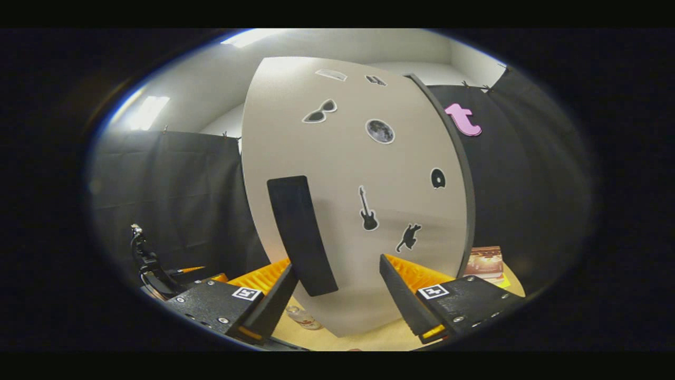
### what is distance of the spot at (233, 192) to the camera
69.5 centimeters

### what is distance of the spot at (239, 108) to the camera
122.5 centimeters

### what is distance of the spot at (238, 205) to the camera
70.5 centimeters

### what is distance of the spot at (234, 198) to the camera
69.2 centimeters

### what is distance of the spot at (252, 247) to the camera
71.3 centimeters

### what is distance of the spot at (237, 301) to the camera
5.4 centimeters

